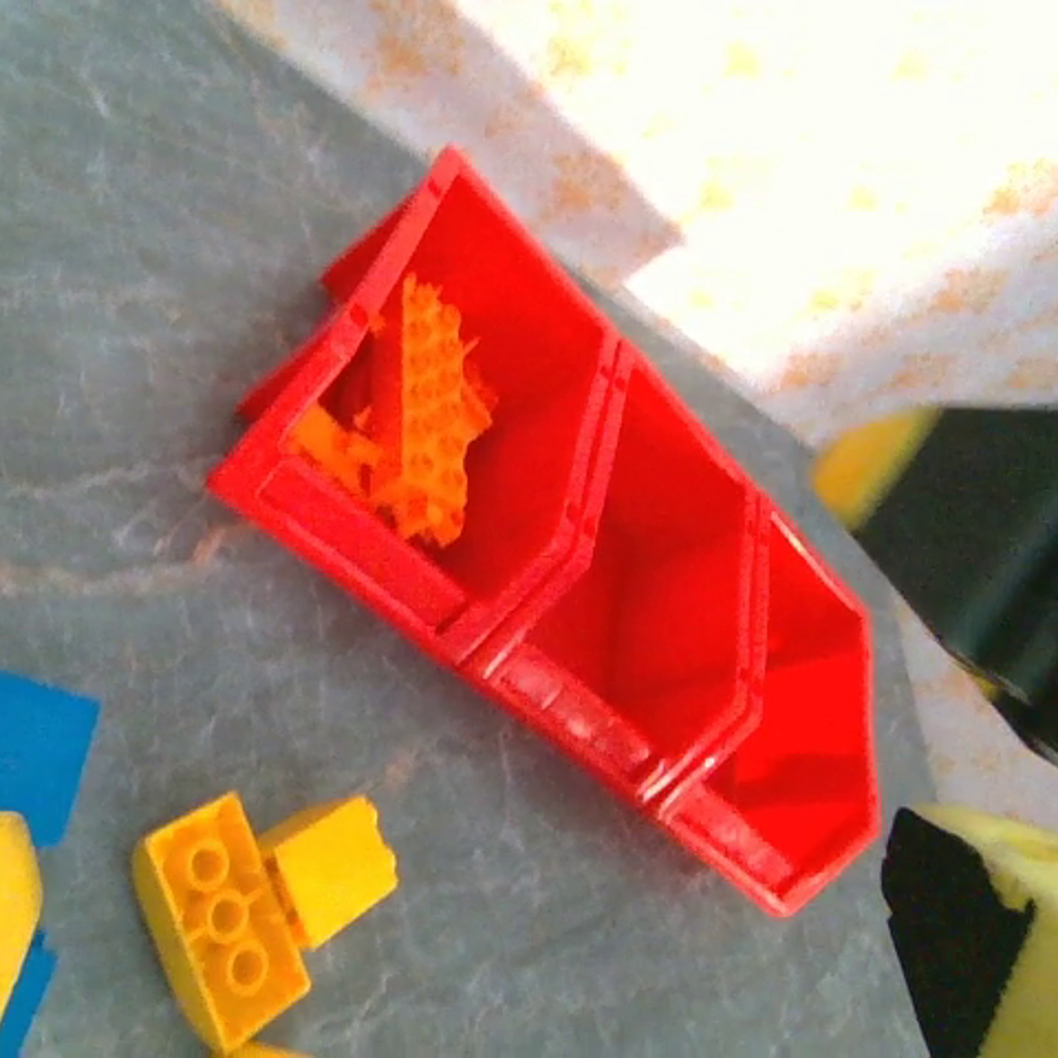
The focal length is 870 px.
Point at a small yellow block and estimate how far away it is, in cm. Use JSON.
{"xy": [329, 858], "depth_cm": 27.2}
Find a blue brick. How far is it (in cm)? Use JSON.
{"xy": [9, 748], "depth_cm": 22.0}
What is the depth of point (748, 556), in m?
0.433
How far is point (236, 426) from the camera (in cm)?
34.3
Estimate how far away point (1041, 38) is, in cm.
46.1
